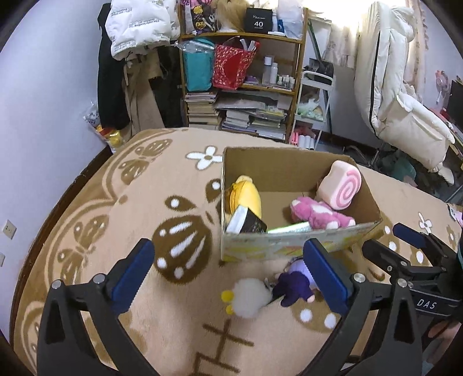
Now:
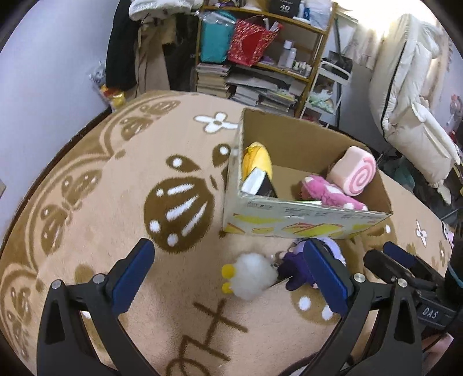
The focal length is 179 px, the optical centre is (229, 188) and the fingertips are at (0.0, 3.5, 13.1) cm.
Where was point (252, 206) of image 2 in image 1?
[237, 241]
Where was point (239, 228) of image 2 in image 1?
[234, 257]
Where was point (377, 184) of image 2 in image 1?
[365, 194]
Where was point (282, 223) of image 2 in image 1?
[271, 249]
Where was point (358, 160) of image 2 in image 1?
[342, 176]
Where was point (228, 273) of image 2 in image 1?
[228, 298]
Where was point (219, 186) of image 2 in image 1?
[215, 220]
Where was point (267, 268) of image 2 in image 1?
[262, 290]
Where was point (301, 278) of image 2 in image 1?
[295, 295]
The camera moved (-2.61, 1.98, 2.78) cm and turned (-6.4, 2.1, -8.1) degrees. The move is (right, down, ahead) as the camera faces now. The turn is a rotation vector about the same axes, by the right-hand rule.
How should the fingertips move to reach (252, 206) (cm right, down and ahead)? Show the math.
Match in image 1: (237, 241)
Lens distortion: small
With the camera's turn undone = (237, 241) rotated by (6.4, -2.1, 8.1) degrees = (224, 220)
Parallax in x = 224 − 252 = -28 px
Pixels from centre = 224 − 229 = -5 px
Depth = (focal length × move right − pixels from centre × move ahead) / parallax = (179 × (-2.61) − (-5) × 2.78) / (-28) = (-467.19 − (-13.9)) / (-28) = -453.29 / (-28) = 16.2 cm
Right of the camera = (x − centre x) × depth / focal length = (252 − 229) × 16.2 / 179 = 2.1 cm
Down from the camera = (y − centre y) × depth / focal length = (206 − 188) × 16.2 / 179 = 1.6 cm
From the fingertips = (right, down, depth) − fingertips = (2.1, 1.6, 16.2) − (0.0, 3.5, 13.1) = (2.1, -1.9, 3.1) cm
Between the fingers? no
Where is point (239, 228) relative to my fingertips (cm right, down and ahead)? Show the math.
Match in image 1: (234, 257)
Lens distortion: small
With the camera's turn undone = (234, 257) rotated by (6.4, -2.1, 8.1) degrees = (219, 235)
Parallax in x = 219 − 239 = -20 px
Pixels from centre = 219 − 229 = -10 px
Depth = (focal length × move right − pixels from centre × move ahead) / parallax = (179 × (-2.61) − (-10) × 2.78) / (-20) = (-467.19 − (-27.8)) / (-20) = -439.39 / (-20) = 22.0 cm
Right of the camera = (x − centre x) × depth / focal length = (239 − 229) × 22.0 / 179 = 1.2 cm
Down from the camera = (y − centre y) × depth / focal length = (228 − 188) × 22.0 / 179 = 4.9 cm
From the fingertips = (right, down, depth) − fingertips = (1.2, 4.9, 22.0) − (0.0, 3.5, 13.1) = (1.2, 1.4, 8.9) cm
Between the fingers? no
